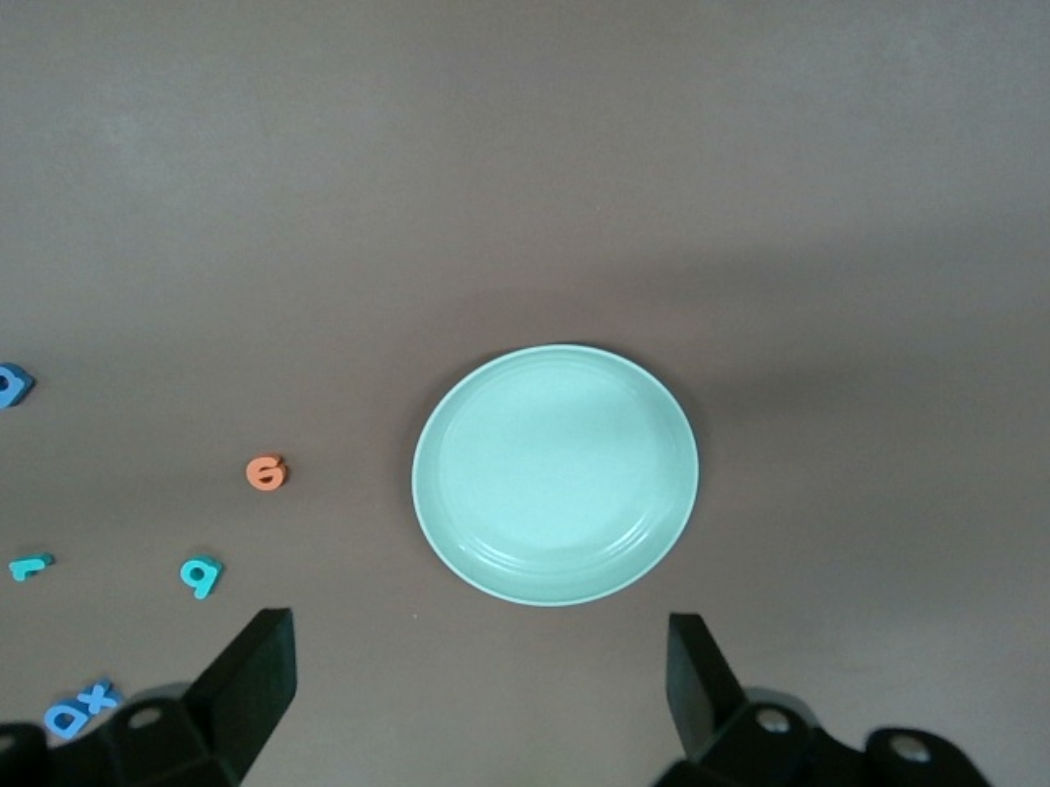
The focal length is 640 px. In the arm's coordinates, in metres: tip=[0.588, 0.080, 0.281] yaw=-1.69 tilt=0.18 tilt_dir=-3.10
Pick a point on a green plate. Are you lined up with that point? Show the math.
Green plate: at (555, 476)
Where the gripper would land: (495, 370)
Offset right in the image ~ 0.041 m
Offset up in the image ~ -0.084 m
Image right, in the arm's axes = (cos(yaw), sin(yaw)) = (cos(-1.69), sin(-1.69)) = (-0.119, -0.993)
Image up, in the arm's axes = (-sin(yaw), cos(yaw)) = (0.993, -0.119)
Move = offset right * image right + offset up * image up = 0.041 * (-0.119, -0.993) + (-0.084) * (0.993, -0.119) = (-0.088, -0.031) m
Goal = tip + move = (0.588, 0.080) + (-0.088, -0.031) = (0.500, 0.049) m
Length of the move = sqrt((-0.088)**2 + (-0.031)**2) = 0.093 m
Lined up (within 0.02 m)? 0.093 >= 0.02, so no
